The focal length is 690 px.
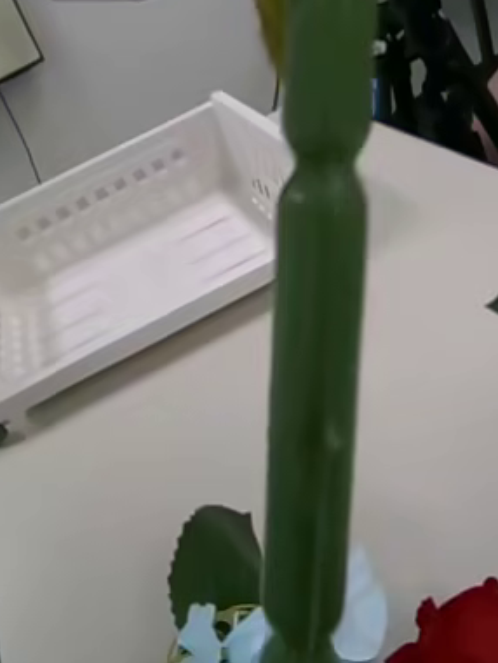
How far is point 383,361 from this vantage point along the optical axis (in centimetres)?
51.8

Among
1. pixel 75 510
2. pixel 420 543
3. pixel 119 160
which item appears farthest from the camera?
pixel 119 160

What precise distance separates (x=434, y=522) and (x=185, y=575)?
0.154m

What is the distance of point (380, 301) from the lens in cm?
57.5

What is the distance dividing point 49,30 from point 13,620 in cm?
199.0

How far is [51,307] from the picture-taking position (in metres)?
0.763

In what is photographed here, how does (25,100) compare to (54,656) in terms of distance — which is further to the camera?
(25,100)

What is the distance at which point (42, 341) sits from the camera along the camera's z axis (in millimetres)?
710

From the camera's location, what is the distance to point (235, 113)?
708 mm

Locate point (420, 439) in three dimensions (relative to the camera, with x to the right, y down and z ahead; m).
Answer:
(0.110, 0.069, 0.452)

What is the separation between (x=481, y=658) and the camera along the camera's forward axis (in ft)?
0.906

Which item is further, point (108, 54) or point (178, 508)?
point (108, 54)

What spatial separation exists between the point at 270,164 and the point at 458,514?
388 mm

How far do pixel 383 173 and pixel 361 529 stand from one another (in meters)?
0.442

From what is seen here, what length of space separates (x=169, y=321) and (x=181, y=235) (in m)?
0.208

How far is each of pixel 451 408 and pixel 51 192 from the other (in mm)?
523

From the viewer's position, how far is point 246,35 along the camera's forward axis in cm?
227.7

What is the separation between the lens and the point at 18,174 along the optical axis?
7.239 ft

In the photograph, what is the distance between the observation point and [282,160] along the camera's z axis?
0.626m

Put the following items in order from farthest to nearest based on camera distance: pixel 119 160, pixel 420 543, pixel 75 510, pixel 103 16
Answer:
pixel 103 16 → pixel 119 160 → pixel 75 510 → pixel 420 543

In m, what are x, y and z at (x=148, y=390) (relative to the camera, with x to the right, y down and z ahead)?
(-0.086, 0.049, 0.594)

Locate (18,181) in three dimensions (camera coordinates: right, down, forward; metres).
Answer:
(-0.765, -0.498, 2.219)

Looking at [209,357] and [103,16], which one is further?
[103,16]
